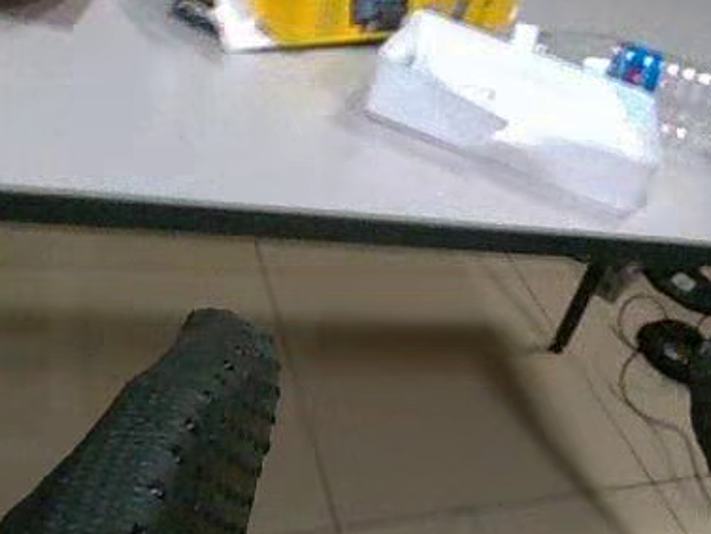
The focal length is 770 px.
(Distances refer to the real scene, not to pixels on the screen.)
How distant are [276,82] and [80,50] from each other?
0.089 meters

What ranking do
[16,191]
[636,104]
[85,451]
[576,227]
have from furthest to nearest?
1. [636,104]
2. [576,227]
3. [16,191]
4. [85,451]

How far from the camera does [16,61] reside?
13.45 inches

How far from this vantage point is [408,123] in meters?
0.375

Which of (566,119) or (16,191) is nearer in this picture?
(16,191)

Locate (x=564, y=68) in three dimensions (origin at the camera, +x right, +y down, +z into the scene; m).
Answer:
(0.117, -0.111, 0.420)

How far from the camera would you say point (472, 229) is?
0.322 meters

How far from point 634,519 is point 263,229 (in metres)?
0.951

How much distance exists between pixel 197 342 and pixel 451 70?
0.311m

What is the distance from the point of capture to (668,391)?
50.74 inches

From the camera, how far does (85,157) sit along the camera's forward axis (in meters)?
0.295

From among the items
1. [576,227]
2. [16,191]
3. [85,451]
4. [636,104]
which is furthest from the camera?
[636,104]

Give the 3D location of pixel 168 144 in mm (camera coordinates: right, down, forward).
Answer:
(-74, -49, 317)

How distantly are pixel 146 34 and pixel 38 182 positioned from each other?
0.147 meters

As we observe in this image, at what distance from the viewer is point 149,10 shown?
16.68 inches

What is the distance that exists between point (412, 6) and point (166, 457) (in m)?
0.416

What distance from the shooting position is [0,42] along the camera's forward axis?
13.84 inches

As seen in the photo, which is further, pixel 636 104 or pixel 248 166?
pixel 636 104

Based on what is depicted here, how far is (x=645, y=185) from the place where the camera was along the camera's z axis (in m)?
0.355

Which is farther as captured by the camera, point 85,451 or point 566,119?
point 566,119

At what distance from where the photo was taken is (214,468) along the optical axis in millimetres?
78

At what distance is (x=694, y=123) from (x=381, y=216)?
0.238 metres

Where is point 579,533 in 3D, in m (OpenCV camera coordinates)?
(0.310, 0.368, 1.019)
